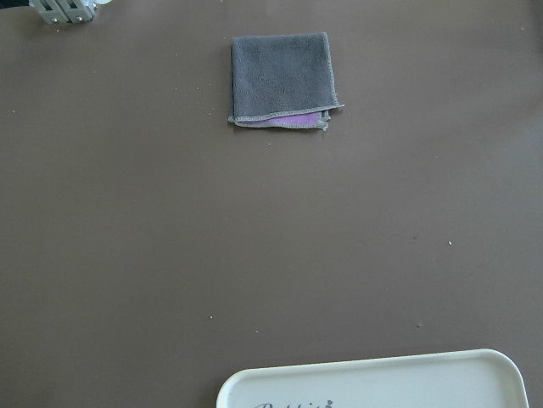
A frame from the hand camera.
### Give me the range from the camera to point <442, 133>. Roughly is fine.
Approx. 47 centimetres

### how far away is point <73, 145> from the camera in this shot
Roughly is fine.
Approx. 49 centimetres

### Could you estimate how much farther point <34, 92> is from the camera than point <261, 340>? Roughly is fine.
Approx. 9 centimetres

